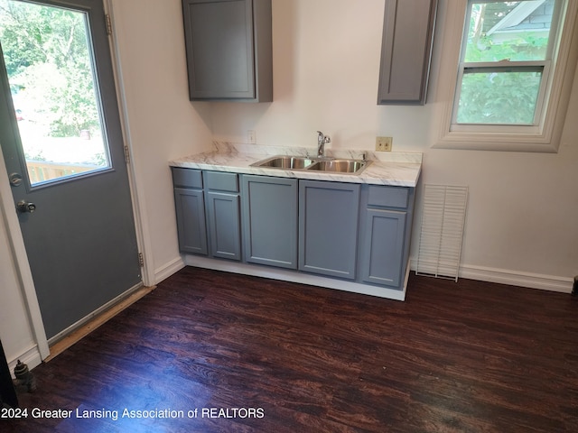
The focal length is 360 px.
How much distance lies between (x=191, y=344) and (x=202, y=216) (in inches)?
43.5

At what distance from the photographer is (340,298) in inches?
108

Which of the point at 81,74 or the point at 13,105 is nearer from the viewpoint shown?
the point at 13,105

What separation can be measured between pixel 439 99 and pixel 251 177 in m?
1.52

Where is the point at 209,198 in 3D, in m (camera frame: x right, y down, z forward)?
(-0.64, -0.15, 2.93)

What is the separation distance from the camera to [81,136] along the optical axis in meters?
2.23

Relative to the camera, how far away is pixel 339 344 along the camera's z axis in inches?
87.6

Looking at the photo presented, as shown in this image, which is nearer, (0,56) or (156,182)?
(0,56)

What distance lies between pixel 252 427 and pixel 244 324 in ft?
2.64

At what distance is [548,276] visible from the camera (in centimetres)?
282

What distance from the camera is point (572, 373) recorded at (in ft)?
6.45

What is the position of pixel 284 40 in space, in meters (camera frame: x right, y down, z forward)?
(-0.04, -1.45, 2.99)

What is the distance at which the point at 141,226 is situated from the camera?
2719 millimetres

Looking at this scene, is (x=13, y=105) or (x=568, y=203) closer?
(x=13, y=105)

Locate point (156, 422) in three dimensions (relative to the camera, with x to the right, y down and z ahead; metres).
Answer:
(-0.62, 0.96, 1.70)

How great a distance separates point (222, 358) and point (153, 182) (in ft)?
4.74

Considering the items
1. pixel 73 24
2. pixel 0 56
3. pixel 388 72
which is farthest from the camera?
pixel 388 72

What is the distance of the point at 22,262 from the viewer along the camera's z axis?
74.7 inches

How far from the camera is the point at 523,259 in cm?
286

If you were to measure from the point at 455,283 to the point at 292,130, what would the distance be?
6.14 feet

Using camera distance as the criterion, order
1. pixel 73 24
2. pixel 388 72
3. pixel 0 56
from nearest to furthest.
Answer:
pixel 0 56 → pixel 73 24 → pixel 388 72

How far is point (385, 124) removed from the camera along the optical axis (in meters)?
2.91

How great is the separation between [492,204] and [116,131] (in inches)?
110
